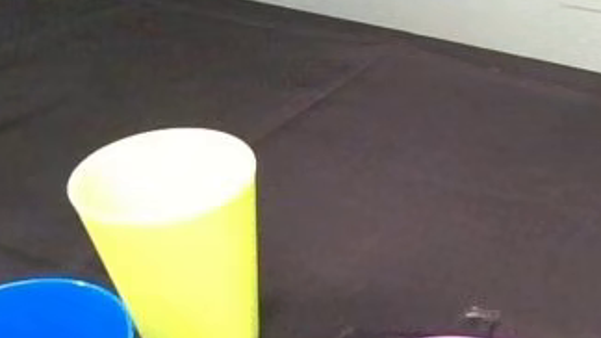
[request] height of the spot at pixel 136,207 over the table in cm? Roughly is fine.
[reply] It's 6 cm up.
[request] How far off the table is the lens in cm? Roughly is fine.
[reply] It's 21 cm up.
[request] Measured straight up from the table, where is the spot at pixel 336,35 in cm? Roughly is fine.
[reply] Its height is 0 cm.
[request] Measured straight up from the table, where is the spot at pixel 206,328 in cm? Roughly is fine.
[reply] Its height is 3 cm.
